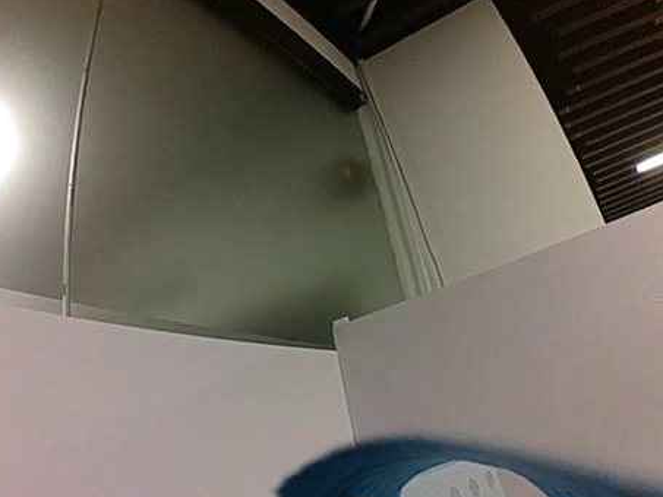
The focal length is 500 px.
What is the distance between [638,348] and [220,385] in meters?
0.599

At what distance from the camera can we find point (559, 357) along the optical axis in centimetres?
68.4

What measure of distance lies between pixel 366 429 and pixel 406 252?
27.09 inches

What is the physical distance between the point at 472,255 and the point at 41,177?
3.483ft

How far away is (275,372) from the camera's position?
0.744 metres

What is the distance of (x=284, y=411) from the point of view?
0.725 m

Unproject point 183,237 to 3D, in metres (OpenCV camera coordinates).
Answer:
(-0.231, -0.018, 0.759)

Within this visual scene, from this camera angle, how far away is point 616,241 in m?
0.675

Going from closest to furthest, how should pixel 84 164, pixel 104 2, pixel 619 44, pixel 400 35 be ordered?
1. pixel 84 164
2. pixel 104 2
3. pixel 400 35
4. pixel 619 44

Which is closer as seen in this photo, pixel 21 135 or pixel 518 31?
pixel 21 135

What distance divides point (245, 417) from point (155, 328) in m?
0.175

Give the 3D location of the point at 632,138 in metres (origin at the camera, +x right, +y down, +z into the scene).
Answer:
(1.688, -0.638, 2.408)

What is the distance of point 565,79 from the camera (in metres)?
1.965

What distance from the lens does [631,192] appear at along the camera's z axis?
275.1 cm

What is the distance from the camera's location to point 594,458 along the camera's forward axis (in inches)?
24.14

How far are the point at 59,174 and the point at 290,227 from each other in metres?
0.515

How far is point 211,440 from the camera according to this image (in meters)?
0.589

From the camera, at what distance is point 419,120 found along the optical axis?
1515 mm

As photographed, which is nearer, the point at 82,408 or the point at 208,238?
the point at 82,408

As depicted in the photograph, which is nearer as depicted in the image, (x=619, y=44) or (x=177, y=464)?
(x=177, y=464)

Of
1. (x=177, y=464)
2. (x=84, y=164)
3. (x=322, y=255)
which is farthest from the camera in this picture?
(x=322, y=255)

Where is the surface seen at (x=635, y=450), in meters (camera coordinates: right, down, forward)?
(0.437, 0.289, 0.582)

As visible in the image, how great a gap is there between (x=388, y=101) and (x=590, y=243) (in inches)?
41.00
